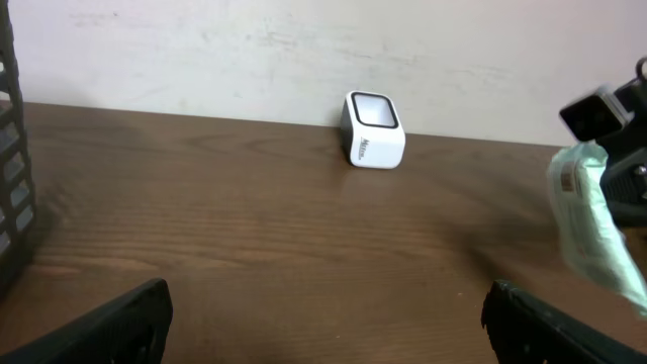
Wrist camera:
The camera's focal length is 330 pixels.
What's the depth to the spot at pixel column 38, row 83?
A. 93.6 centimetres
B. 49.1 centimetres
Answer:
B
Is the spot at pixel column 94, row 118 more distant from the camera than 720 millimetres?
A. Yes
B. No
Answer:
B
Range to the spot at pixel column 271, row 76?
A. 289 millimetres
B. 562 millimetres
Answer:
B
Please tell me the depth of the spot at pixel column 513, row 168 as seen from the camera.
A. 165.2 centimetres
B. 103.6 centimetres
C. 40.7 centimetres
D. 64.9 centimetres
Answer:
D
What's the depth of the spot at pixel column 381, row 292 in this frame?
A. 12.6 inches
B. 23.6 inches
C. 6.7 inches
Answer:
A
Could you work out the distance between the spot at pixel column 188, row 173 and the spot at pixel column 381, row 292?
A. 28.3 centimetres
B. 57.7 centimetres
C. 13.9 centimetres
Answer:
A
